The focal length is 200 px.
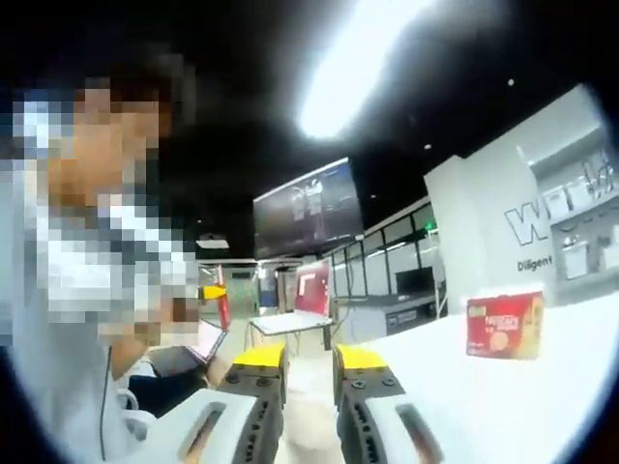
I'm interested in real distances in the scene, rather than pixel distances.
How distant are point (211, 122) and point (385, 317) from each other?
9.307 feet

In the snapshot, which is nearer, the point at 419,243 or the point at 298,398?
the point at 298,398

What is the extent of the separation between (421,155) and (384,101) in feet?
3.502

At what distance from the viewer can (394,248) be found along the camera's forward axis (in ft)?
14.049

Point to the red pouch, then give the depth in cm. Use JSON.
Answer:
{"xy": [221, 305], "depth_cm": 40.1}

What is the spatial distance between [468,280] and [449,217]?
891 mm

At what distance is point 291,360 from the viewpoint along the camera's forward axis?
67.0cm

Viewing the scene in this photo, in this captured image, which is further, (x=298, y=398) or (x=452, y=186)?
(x=452, y=186)

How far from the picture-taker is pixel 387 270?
4.470 m

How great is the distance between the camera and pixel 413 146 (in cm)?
211.6

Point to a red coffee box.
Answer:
(503, 327)

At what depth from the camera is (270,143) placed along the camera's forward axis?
206.6 centimetres

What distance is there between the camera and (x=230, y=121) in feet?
5.478

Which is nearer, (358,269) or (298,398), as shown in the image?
(298,398)

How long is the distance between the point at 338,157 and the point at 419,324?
2.355 m

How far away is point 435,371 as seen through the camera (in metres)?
0.383

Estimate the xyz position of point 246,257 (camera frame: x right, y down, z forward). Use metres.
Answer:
(-1.554, 0.169, 4.768)

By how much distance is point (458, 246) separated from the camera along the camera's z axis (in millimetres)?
2152

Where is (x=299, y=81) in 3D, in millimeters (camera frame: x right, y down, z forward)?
(-99, -1457, 1318)
